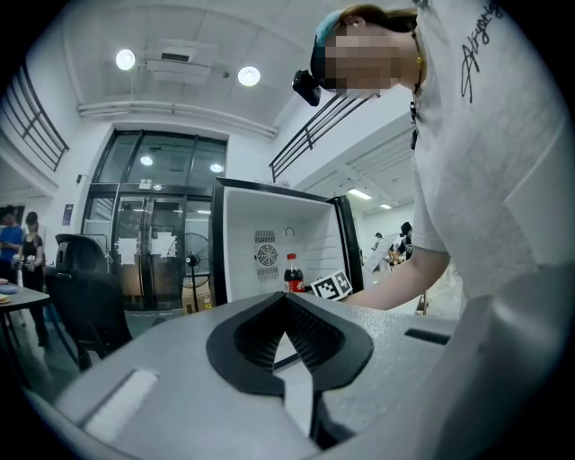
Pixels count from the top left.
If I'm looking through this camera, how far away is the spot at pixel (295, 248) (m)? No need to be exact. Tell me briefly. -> Approximately 0.6 metres.
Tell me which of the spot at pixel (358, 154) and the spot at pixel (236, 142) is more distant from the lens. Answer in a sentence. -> The spot at pixel (236, 142) lies farther out.
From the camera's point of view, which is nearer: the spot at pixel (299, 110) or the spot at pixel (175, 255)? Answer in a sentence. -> That's the spot at pixel (175, 255).
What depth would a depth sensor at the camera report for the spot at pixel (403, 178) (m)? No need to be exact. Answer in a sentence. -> The camera is 2.8 metres from the spot at pixel (403, 178).
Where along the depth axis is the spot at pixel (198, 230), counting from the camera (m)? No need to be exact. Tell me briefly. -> 2.8 metres or so.
